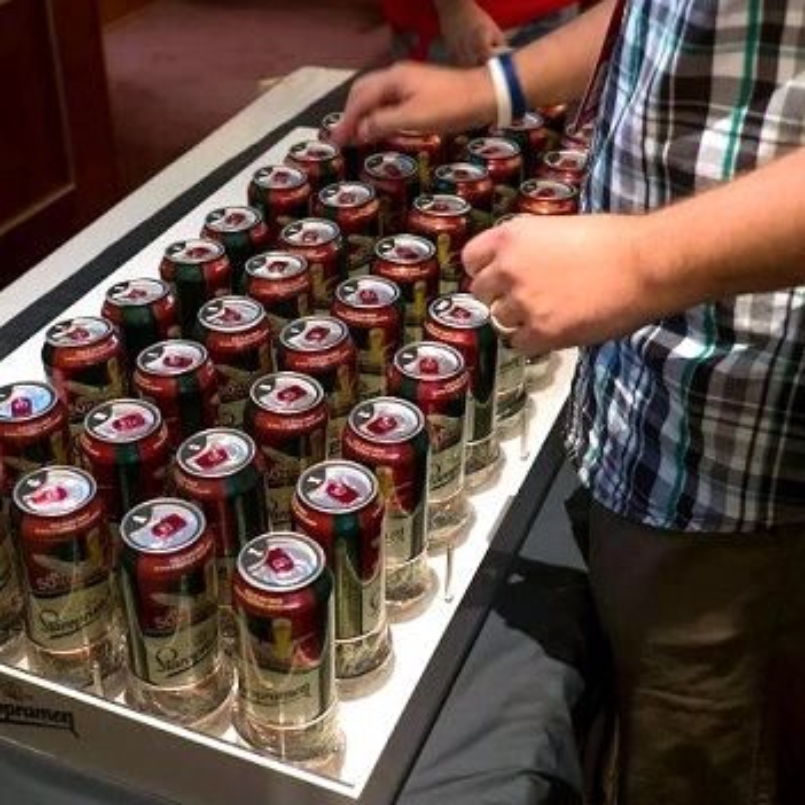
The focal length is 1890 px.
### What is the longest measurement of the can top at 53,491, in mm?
around 58 millimeters

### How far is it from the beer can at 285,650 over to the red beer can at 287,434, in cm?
It comes to 20 centimeters.

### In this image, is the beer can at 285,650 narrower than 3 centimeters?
Nope.

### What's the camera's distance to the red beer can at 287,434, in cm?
It's roughly 140 centimeters from the lens.

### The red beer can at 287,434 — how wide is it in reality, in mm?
I'd estimate 60 millimeters.

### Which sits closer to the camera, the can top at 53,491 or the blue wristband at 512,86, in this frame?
The can top, by the look of it.

